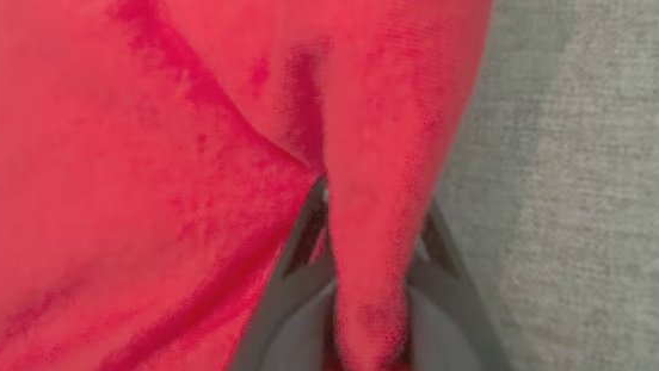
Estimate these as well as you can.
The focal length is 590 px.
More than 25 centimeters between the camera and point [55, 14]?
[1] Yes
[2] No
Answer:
2
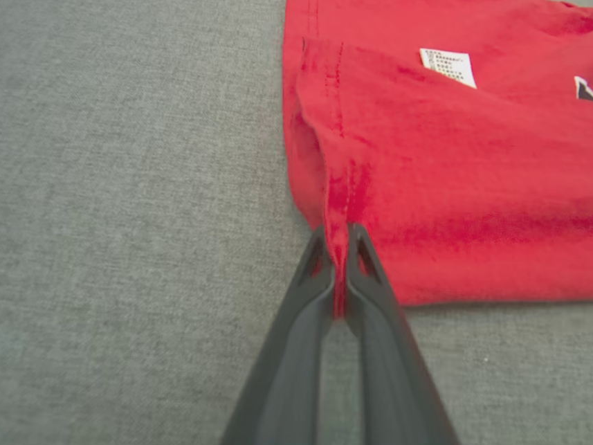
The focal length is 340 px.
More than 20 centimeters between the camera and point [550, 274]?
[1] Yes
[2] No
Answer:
2
